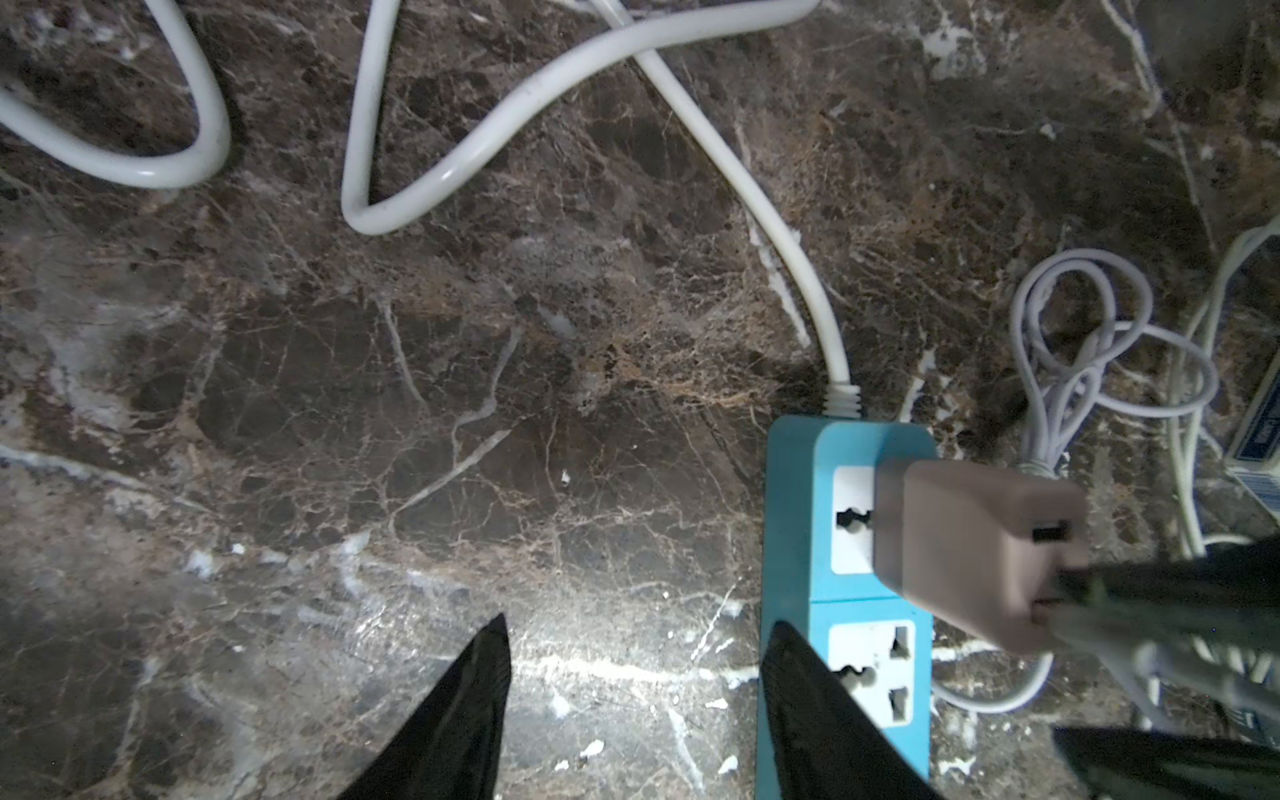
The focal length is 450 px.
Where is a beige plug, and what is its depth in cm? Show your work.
Location: (969, 547)
Opposite edges: (957, 627), (991, 467)
Size in the image = sqrt((991 - 957)**2 + (627 - 467)**2) = 164 px
Real size ~ 4.1 cm
Depth = focal length * real size / size in the image = 450 * 4.1 / 164 = 11.2 cm
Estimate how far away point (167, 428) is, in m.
0.139
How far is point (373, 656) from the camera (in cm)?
14.9
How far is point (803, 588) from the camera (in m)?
0.152
